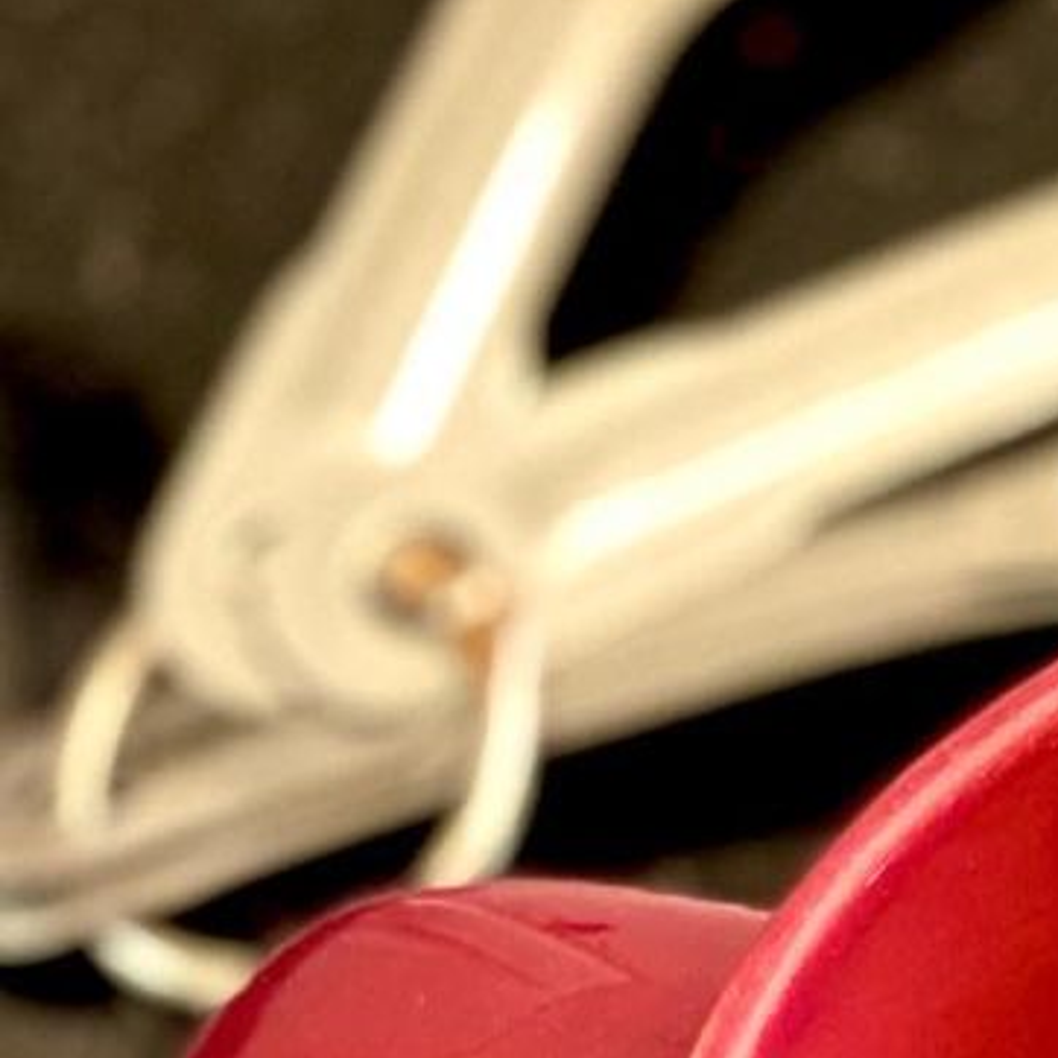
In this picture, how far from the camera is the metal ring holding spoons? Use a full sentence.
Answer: The camera sees the metal ring holding spoons at a depth of 43.7 cm.
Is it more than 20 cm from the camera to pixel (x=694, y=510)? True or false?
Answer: true
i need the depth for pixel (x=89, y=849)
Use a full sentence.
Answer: The distance between the lens and pixel (x=89, y=849) is 43.7 cm.
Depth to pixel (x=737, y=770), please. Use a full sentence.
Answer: Pixel (x=737, y=770) has a depth from the camera of 44.7 cm.
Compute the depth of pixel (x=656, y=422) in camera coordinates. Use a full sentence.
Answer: In this image, the depth of pixel (x=656, y=422) is roughly 44.9 cm.
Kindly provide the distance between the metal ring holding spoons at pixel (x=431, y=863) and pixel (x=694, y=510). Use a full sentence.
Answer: The actual distance between the metal ring holding spoons at pixel (x=431, y=863) and pixel (x=694, y=510) is close to 2.6 cm.
